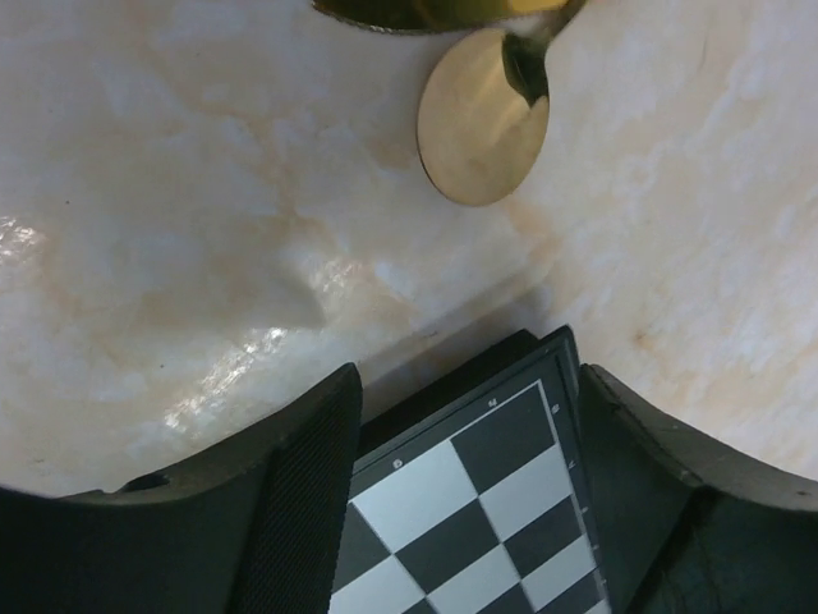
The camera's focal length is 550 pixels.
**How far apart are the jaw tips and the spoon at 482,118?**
Around 7.0 centimeters.

